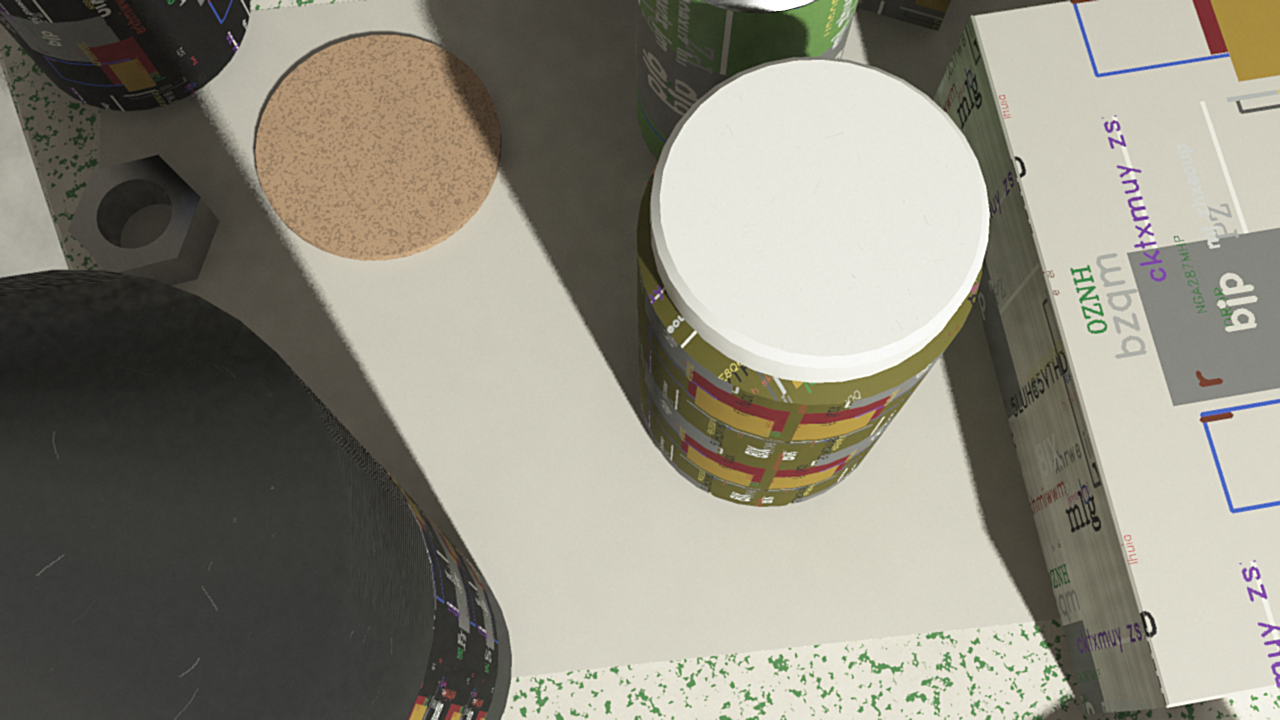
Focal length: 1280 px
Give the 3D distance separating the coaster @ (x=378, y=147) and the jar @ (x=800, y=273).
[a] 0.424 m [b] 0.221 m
b
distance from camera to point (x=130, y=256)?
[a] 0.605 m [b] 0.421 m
b
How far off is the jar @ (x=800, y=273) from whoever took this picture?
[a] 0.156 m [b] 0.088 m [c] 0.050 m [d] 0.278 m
d
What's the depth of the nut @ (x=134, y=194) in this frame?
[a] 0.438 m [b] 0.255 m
a
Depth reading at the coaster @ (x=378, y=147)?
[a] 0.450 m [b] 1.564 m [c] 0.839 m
a
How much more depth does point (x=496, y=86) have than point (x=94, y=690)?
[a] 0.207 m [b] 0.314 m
b
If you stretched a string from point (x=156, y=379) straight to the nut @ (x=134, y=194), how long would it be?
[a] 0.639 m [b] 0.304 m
b
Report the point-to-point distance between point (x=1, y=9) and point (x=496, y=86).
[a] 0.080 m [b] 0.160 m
b
